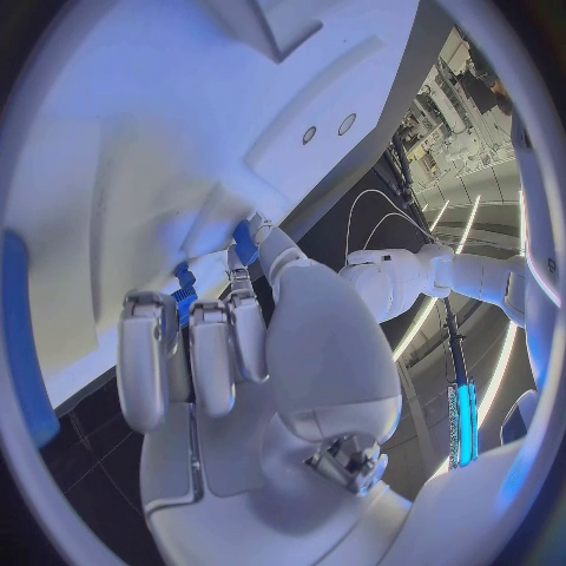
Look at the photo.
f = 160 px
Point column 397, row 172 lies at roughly 0.51 metres from the camera.
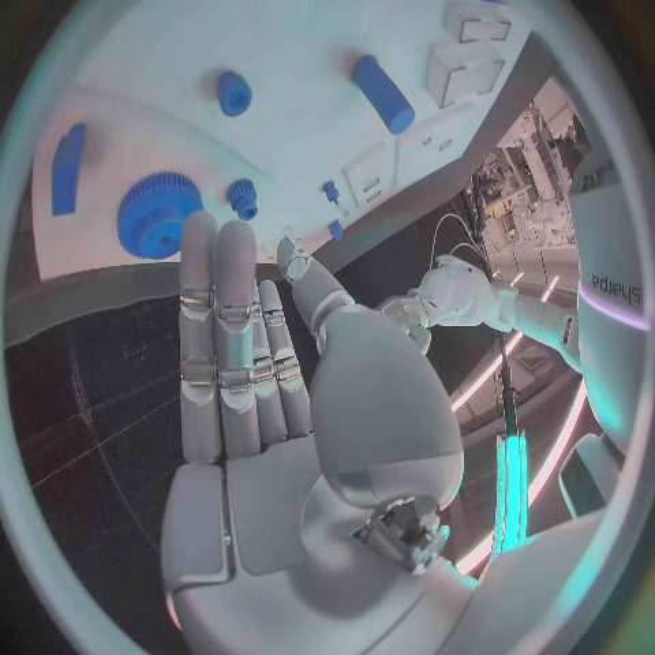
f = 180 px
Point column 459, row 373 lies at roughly 1.20 metres from the camera.
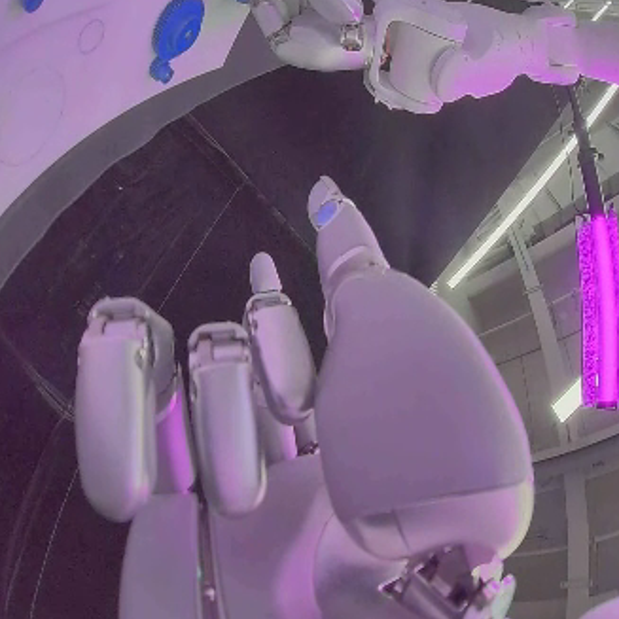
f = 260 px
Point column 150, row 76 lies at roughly 0.20 metres from the camera.
